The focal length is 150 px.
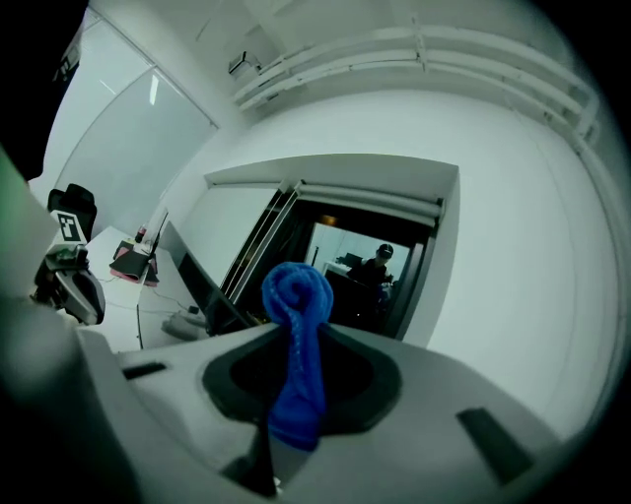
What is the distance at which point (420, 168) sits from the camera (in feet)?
1.331

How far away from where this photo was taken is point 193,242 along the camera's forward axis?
3.733 ft

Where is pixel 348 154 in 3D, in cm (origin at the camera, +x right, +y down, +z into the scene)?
(15.9, -38.0, 52.1)

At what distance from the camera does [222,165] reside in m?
1.229

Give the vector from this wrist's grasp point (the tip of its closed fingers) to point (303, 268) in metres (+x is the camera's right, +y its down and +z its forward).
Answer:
(0.003, -0.039, 0.009)

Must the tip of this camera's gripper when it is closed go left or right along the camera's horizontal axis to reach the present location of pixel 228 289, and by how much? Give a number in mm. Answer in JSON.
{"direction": "left", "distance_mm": 450}

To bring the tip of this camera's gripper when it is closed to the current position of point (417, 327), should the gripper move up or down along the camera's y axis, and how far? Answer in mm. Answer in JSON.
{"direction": "down", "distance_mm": 164}

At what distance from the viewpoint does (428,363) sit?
46 millimetres

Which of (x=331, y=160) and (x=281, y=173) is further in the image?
(x=281, y=173)

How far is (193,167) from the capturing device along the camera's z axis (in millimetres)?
1347

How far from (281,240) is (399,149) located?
0.722 meters

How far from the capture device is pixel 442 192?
0.424 metres

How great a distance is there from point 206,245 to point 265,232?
54.2 cm

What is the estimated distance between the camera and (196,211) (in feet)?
4.687

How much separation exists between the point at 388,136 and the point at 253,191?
898 millimetres

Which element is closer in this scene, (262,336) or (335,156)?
(262,336)

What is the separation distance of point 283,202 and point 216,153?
4.682 ft

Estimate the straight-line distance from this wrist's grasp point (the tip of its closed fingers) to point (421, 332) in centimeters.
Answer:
37.0

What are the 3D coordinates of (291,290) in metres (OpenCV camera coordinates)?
(-0.012, 0.030, 0.106)

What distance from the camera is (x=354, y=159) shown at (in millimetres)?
532

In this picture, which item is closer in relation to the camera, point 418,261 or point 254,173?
point 418,261

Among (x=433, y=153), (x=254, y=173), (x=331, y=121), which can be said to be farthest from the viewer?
(x=254, y=173)

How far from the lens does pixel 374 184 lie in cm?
59.0

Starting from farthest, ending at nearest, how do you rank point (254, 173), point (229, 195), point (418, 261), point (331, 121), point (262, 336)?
point (229, 195), point (254, 173), point (331, 121), point (418, 261), point (262, 336)

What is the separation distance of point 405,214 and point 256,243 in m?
0.763

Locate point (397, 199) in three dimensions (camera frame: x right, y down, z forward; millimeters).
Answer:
(369, -209, 545)

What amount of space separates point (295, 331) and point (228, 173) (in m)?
1.486
